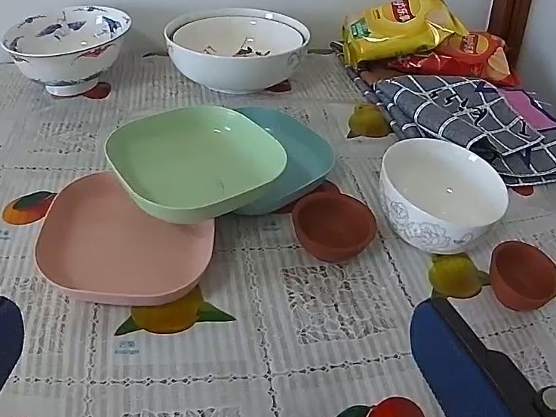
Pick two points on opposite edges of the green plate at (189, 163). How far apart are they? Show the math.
Actual size ~ 14.4 cm
Edge pixels: (122, 182), (278, 141)
Size in pixels = sqrt((278 - 122)**2 + (182 - 141)**2) = 161 px
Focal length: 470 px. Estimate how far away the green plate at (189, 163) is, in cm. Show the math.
Depth = focal length * actual size / size in pixels = 470 * 14.4 / 161 = 42.0 cm
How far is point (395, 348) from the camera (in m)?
0.308
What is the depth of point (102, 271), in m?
0.362
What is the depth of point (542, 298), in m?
0.307
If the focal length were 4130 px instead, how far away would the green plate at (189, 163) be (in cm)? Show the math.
Depth = focal length * actual size / size in pixels = 4130 * 14.4 / 161 = 369.4 cm
